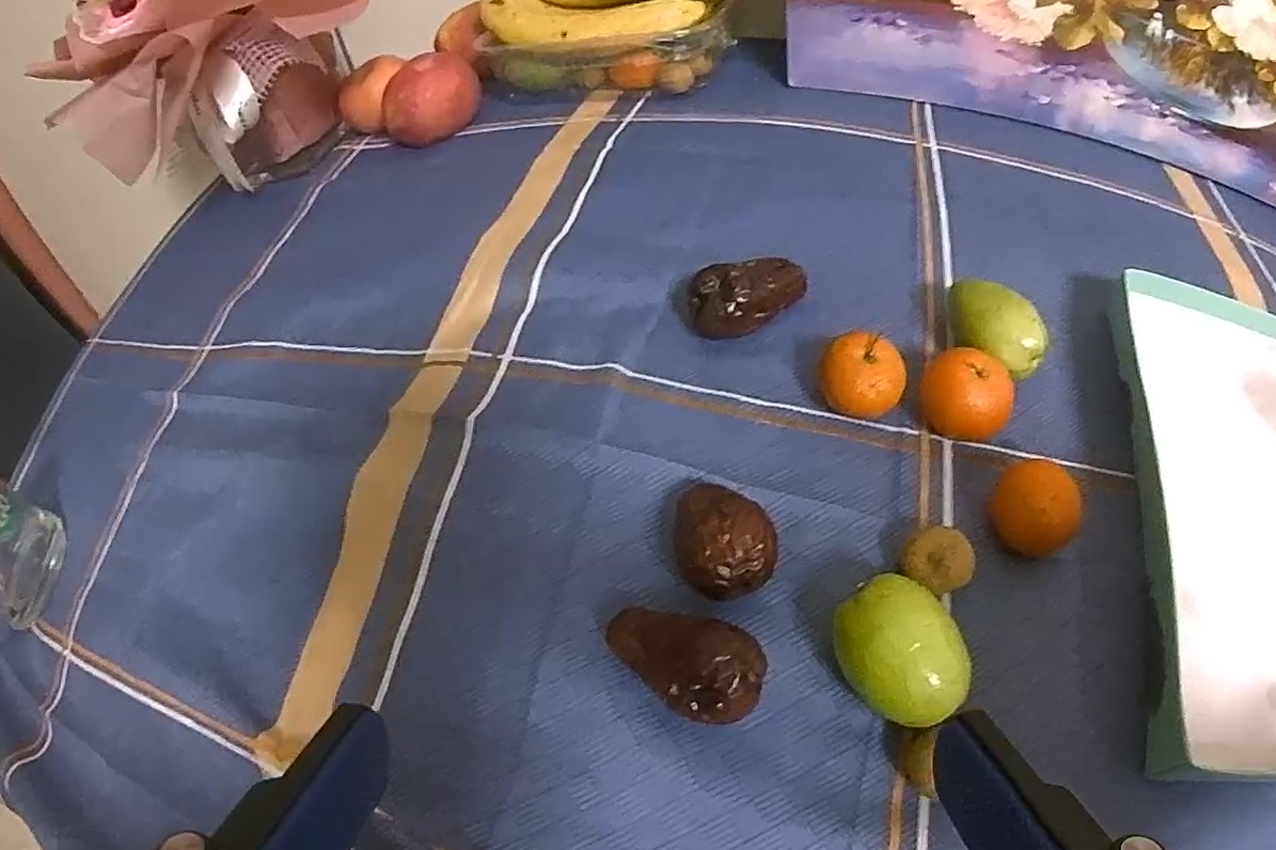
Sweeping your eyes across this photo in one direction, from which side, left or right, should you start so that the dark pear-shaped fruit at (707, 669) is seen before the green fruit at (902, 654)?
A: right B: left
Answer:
B
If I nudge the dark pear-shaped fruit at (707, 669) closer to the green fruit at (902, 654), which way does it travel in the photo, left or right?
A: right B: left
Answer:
A
